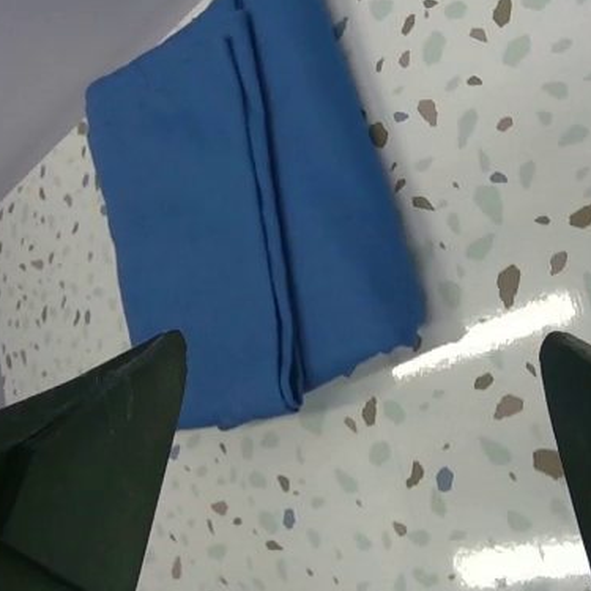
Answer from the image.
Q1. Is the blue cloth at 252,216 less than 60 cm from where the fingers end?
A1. Yes

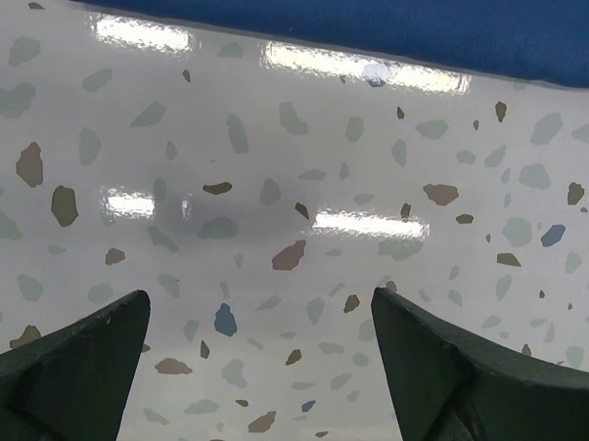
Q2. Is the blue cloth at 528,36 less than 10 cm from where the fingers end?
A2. No

